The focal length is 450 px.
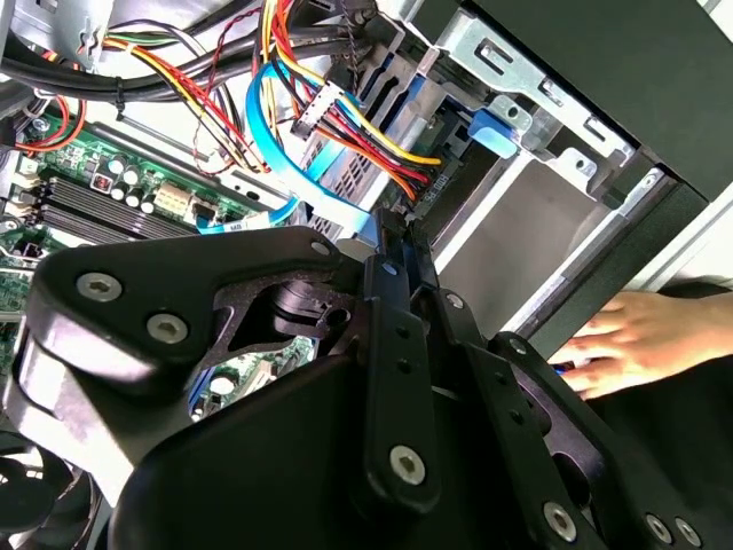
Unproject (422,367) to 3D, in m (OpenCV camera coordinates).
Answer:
(0.011, 0.018, 0.086)

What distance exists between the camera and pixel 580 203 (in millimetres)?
200

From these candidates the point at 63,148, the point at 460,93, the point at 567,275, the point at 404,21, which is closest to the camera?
the point at 404,21

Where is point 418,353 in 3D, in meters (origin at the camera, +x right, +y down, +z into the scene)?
(0.011, 0.016, 0.090)

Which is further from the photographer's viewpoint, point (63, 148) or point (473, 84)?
point (63, 148)

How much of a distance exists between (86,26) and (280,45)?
120 millimetres

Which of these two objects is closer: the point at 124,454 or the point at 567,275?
the point at 124,454

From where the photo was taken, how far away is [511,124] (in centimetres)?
15.3

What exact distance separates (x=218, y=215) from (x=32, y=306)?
0.242 metres

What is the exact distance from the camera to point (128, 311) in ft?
0.227

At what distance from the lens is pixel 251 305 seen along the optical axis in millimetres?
107

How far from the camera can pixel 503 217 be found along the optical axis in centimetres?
25.8

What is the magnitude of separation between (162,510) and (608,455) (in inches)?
3.32

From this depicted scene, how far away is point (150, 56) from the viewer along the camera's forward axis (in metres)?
0.203

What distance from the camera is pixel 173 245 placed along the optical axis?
0.087 metres

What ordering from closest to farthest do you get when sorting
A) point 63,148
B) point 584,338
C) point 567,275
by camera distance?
point 567,275 < point 63,148 < point 584,338

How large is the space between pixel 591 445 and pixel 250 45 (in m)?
0.205

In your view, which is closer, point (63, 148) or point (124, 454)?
point (124, 454)

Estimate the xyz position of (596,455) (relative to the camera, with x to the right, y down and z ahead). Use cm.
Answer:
(4.8, 3.8, 9.3)

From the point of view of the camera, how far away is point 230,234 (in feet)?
0.326

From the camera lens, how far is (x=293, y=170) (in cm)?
14.7

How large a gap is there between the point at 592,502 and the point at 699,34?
5.27 inches

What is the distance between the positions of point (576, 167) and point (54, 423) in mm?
171
